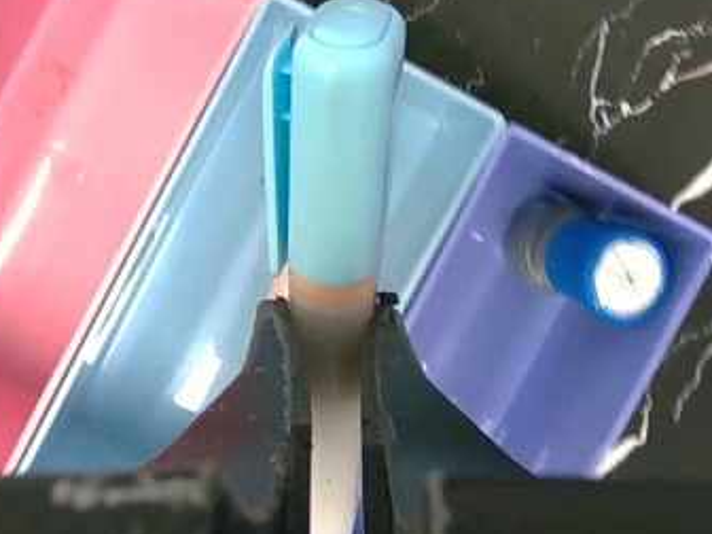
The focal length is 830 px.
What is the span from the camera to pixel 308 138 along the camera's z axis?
0.372ft

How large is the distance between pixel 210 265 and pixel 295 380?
0.183m

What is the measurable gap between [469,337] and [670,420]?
0.289 feet

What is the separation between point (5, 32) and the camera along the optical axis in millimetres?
254

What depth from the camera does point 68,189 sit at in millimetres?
284

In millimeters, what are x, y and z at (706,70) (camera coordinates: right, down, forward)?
(130, -73, 304)

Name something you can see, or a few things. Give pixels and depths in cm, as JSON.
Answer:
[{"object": "pen", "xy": [346, 155], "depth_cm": 11.4}]

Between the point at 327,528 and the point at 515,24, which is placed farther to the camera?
the point at 515,24

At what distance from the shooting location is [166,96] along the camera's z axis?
0.924 feet

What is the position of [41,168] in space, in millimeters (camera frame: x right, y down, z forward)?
(-108, -34, 283)

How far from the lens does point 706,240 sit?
0.784 ft

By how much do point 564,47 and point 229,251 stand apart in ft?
0.462

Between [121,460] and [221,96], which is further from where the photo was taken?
[121,460]

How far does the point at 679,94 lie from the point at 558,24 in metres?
0.053

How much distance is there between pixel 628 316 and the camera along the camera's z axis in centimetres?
24.5

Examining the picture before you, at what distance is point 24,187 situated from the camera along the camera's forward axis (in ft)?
0.929

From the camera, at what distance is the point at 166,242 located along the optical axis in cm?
28.7

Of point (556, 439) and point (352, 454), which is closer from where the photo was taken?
point (352, 454)
